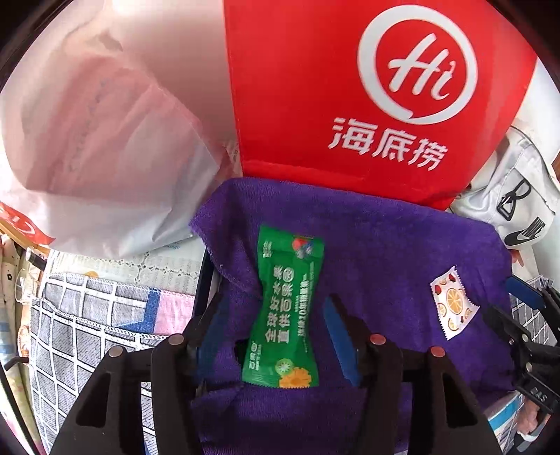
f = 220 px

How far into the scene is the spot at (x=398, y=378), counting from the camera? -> 53 millimetres.
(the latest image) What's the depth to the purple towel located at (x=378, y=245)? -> 184 millimetres.
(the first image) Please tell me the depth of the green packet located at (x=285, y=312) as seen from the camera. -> 149 millimetres.
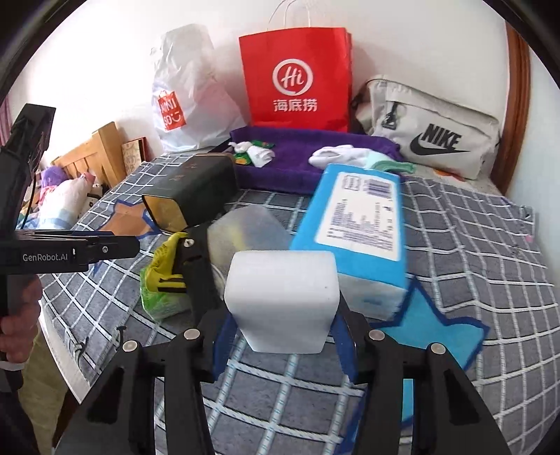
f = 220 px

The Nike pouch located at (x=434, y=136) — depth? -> 320 millimetres.
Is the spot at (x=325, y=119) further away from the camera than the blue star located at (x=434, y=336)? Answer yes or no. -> Yes.
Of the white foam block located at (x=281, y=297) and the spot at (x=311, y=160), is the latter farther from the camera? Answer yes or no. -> Yes.
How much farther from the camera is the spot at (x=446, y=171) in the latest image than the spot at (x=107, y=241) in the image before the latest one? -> 231 millimetres.
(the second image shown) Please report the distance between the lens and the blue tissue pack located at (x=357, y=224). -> 166 millimetres.
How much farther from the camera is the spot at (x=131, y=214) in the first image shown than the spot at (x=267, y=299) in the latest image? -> 31 millimetres.
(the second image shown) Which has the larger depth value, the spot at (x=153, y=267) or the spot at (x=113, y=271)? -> The spot at (x=113, y=271).
